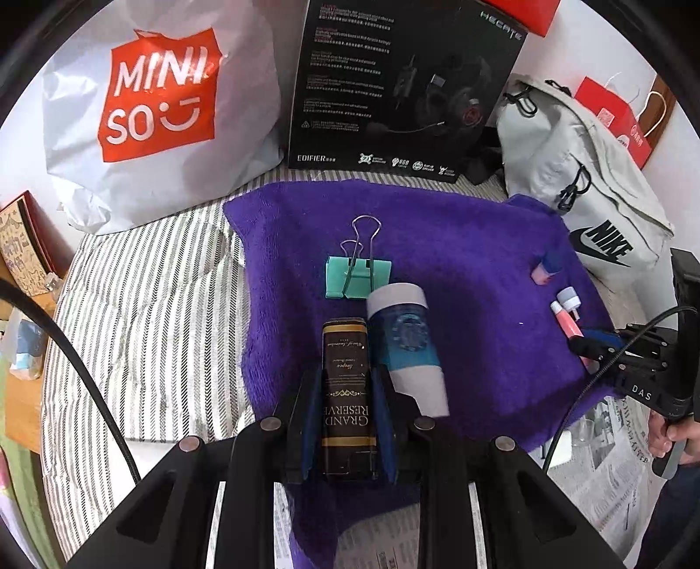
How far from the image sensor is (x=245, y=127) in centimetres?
16.3

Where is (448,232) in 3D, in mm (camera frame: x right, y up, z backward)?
(95, 66, -228)

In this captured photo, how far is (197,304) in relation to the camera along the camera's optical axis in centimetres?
16.2

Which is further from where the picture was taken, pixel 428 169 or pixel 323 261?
pixel 428 169

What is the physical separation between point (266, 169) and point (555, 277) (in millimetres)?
338

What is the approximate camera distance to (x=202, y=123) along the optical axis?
12.4 centimetres

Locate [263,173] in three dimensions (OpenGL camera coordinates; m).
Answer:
(-0.082, 0.130, -0.236)

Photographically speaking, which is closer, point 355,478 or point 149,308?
point 355,478

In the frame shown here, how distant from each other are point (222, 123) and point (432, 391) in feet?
0.674

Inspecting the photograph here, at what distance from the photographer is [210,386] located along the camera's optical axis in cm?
13.8

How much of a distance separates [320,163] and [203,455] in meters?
0.270

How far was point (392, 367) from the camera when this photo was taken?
12.3cm

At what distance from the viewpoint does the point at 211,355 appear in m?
0.148

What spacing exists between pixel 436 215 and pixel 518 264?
0.346ft

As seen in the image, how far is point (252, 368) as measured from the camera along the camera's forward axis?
0.115m

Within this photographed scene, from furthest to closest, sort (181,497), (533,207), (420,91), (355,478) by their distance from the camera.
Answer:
(533,207), (420,91), (355,478), (181,497)

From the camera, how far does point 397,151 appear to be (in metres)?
0.251
